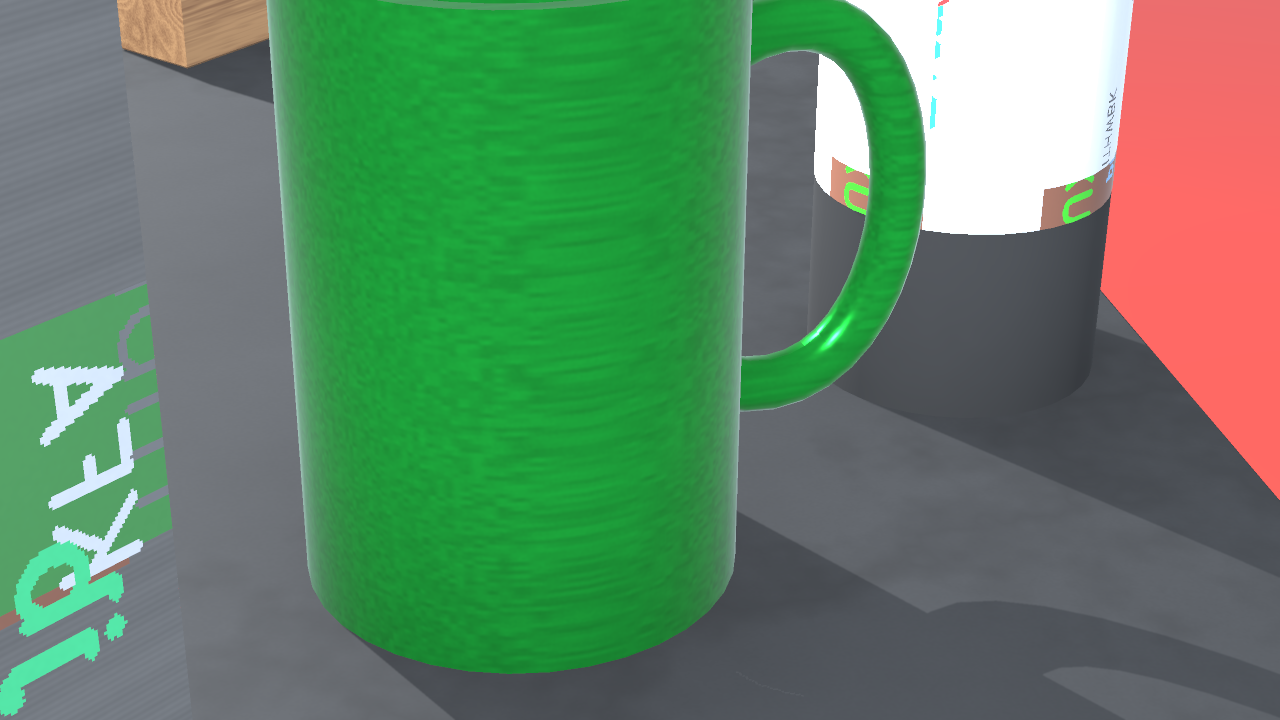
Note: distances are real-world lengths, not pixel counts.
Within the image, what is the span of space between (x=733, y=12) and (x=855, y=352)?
0.275 feet

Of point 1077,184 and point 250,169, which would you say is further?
point 250,169

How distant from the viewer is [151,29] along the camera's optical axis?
2.041 ft

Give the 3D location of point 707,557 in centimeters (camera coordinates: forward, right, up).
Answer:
(37.3, 1.1, -3.3)

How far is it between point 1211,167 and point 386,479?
2.783 metres

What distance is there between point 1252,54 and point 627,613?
323.2 centimetres

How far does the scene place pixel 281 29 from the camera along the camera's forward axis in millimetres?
333

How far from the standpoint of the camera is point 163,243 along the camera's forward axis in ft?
1.686

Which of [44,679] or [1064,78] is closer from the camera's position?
[44,679]

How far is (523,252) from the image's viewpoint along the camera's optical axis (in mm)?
328

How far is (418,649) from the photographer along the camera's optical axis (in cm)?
36.4

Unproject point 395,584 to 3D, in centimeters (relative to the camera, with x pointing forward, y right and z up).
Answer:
(36.0, -4.0, -3.7)

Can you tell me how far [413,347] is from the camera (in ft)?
1.108

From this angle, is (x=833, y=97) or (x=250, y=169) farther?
(x=250, y=169)

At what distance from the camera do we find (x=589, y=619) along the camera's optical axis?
0.360m

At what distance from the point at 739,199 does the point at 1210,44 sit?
128.04 inches

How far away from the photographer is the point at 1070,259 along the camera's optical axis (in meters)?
0.432

